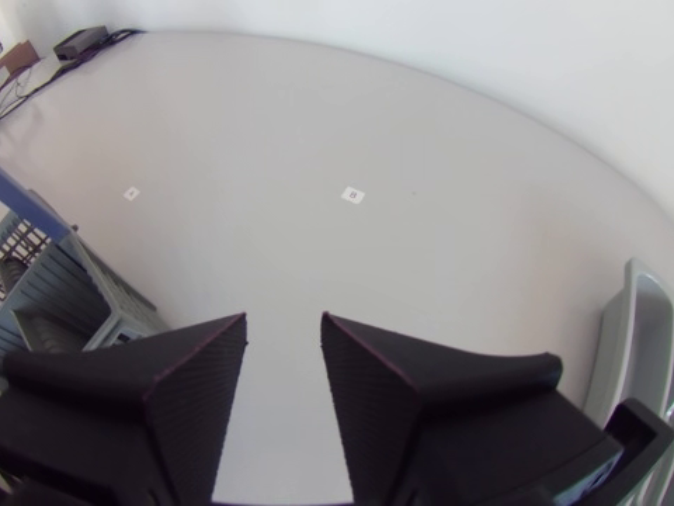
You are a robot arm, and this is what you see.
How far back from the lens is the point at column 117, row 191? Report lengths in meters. 0.292
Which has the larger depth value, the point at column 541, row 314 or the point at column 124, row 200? point at column 124, row 200
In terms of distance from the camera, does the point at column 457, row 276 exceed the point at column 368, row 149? no
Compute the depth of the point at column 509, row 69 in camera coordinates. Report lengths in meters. 0.339
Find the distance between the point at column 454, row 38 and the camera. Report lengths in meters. 0.347
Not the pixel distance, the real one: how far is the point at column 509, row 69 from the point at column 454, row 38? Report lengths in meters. 0.086
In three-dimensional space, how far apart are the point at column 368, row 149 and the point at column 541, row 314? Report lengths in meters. 0.231
